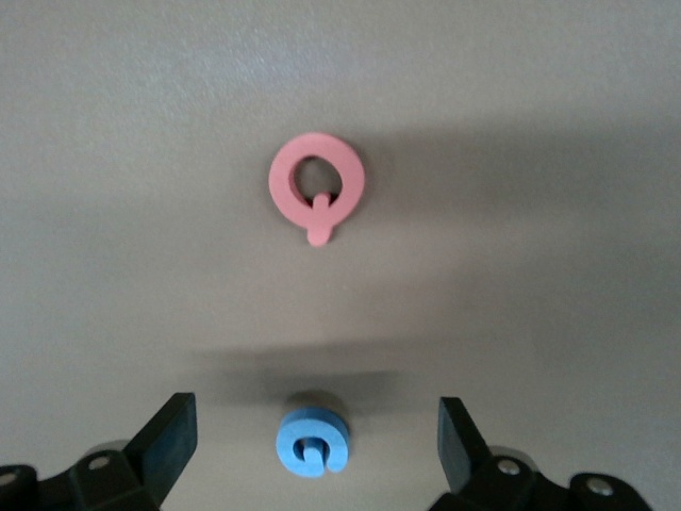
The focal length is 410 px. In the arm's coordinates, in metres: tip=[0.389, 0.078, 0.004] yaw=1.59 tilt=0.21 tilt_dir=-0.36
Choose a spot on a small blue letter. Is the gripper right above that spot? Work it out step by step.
Small blue letter: at (313, 445)
Spot straight below the gripper: (322, 394)
Gap right in the image ~ -0.004 m
Gap up in the image ~ -0.023 m
Image right, in the arm's axes = (cos(yaw), sin(yaw)) = (cos(1.59), sin(1.59)) = (-0.019, 1.000)
Image up, in the arm's axes = (-sin(yaw), cos(yaw)) = (-1.000, -0.019)
Move = gap right * image right + gap up * image up = -0.004 * (-0.019, 1.000) + (-0.023) * (-1.000, -0.019) = (0.023, -0.004) m
Goal = tip + move = (0.389, 0.078) + (0.023, -0.004) = (0.412, 0.074) m
Length of the move = sqrt(0.023**2 + (-0.004)**2) = 0.023 m
Lined up (within 0.02 m)? 0.023 >= 0.02, so no
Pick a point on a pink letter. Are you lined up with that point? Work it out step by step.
Pink letter: at (317, 197)
Spot straight below the gripper: (322, 394)
Gap right in the image ~ 0.003 m
Gap up in the image ~ 0.086 m
Image right, in the arm's axes = (cos(yaw), sin(yaw)) = (cos(1.59), sin(1.59)) = (-0.019, 1.000)
Image up, in the arm's axes = (-sin(yaw), cos(yaw)) = (-1.000, -0.019)
Move = gap right * image right + gap up * image up = 0.003 * (-0.019, 1.000) + 0.086 * (-1.000, -0.019) = (-0.086, 0.001) m
Goal = tip + move = (0.389, 0.078) + (-0.086, 0.001) = (0.303, 0.079) m
Length of the move = sqrt((-0.086)**2 + 0.001**2) = 0.086 m
Lined up (within 0.02 m)? 0.086 >= 0.02, so no
